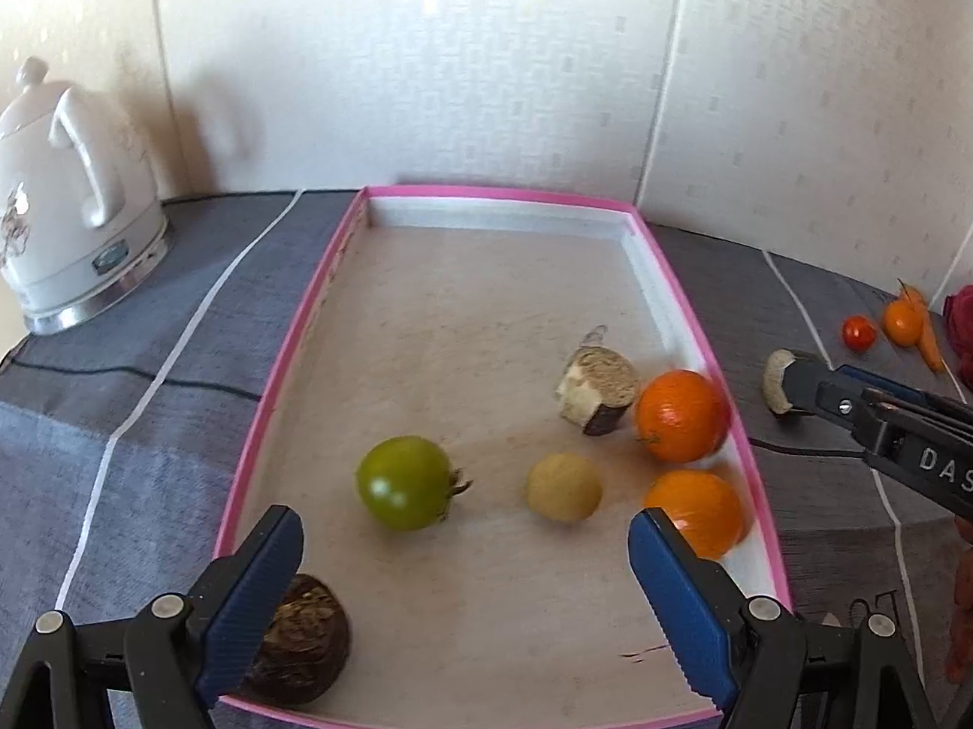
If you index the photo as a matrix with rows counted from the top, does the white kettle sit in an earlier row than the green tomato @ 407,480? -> Yes.
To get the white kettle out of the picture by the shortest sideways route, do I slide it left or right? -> Left.
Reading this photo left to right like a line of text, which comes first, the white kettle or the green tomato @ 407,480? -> The white kettle.
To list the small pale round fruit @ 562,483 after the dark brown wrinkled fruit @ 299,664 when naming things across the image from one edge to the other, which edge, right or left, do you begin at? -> Left.
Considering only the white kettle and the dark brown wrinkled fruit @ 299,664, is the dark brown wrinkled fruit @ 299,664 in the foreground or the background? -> The foreground.
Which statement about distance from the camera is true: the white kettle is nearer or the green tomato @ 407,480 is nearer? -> The green tomato is nearer.
